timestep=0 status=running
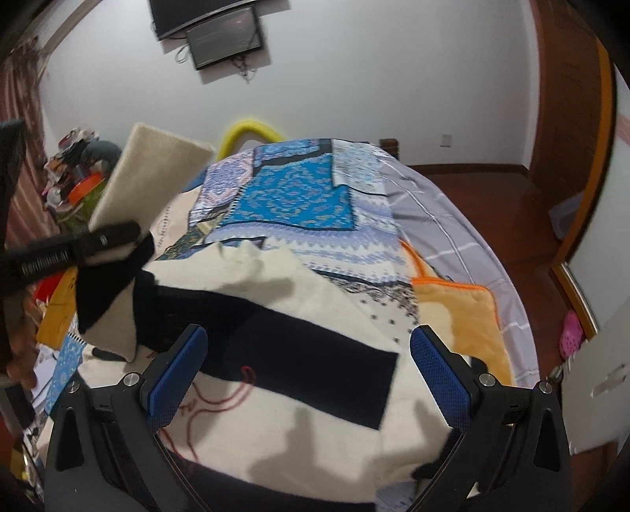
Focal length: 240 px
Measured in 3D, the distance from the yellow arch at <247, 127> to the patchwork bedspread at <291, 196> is 1037 mm.
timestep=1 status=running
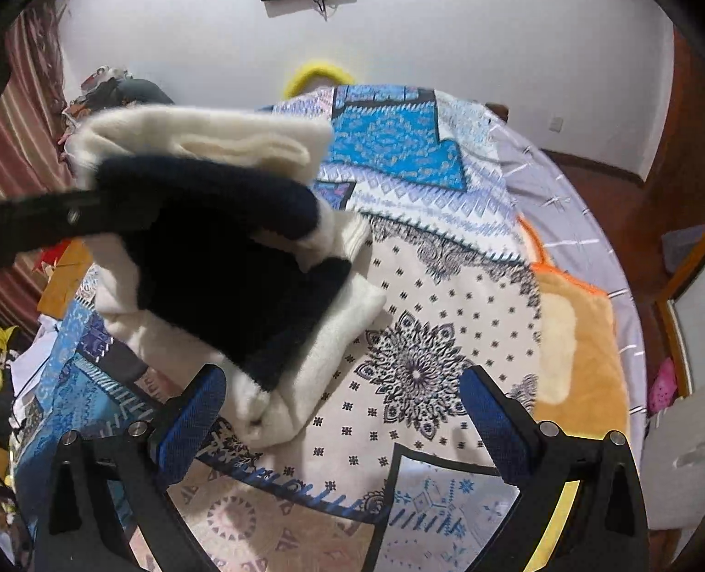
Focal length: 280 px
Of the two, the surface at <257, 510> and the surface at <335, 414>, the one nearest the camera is the surface at <257, 510>.
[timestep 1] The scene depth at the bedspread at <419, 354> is 230 mm.
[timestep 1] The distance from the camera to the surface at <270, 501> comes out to 121 mm.
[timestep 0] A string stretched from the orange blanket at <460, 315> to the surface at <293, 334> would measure 220 mm.
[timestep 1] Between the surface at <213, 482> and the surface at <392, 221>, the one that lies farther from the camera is the surface at <392, 221>.
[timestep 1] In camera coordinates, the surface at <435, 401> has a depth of 207 mm.
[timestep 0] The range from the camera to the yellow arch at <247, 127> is 1244 mm.
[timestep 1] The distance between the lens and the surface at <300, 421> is 160 mm.
